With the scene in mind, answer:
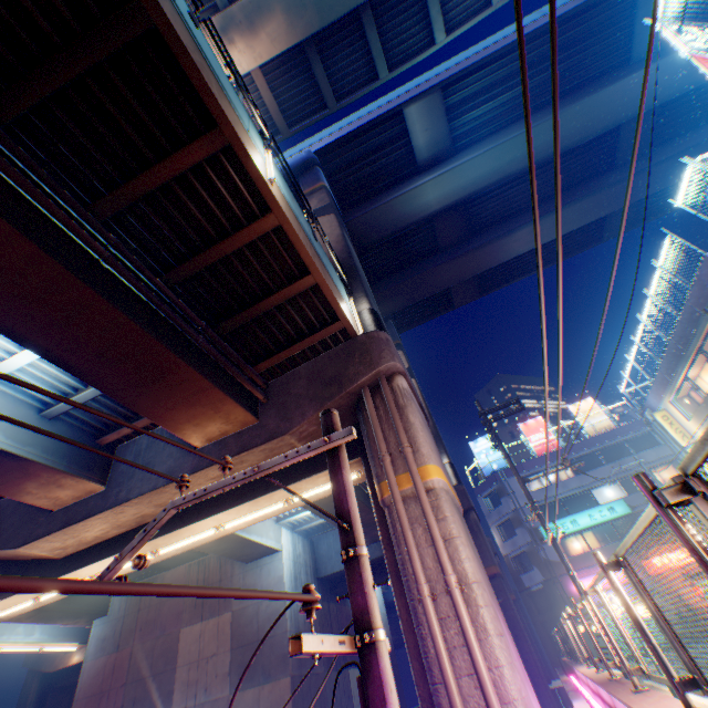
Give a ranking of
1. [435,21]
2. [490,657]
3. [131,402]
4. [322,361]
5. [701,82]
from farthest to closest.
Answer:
[701,82] → [435,21] → [322,361] → [131,402] → [490,657]

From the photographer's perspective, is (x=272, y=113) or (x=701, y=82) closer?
(x=272, y=113)

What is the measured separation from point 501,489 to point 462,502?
1992 cm

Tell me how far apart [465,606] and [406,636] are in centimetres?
180

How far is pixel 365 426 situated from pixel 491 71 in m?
23.3

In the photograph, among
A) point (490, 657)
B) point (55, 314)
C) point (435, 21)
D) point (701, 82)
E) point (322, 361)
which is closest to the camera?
point (490, 657)

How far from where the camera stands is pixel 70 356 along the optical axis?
287 inches

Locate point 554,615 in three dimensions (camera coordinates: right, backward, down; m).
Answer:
(16.93, -29.84, 22.06)

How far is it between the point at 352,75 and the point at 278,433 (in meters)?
19.3

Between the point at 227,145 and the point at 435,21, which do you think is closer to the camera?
the point at 227,145

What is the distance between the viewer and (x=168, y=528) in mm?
10820

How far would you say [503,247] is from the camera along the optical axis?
27.8 metres

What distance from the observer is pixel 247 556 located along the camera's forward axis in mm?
17844

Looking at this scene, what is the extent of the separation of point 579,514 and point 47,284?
133 ft

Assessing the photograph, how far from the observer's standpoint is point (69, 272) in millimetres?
6082

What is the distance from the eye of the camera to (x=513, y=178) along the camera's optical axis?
2567 cm

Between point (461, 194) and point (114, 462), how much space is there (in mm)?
24279

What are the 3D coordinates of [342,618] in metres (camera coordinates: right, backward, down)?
(-0.69, -20.91, 15.65)

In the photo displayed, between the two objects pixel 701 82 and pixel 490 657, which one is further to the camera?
pixel 701 82

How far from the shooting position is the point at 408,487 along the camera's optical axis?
7.84 meters

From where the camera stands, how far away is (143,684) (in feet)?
55.5

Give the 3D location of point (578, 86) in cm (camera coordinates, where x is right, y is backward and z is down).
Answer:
(1408, -2225, -1679)

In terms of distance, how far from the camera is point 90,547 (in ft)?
38.0
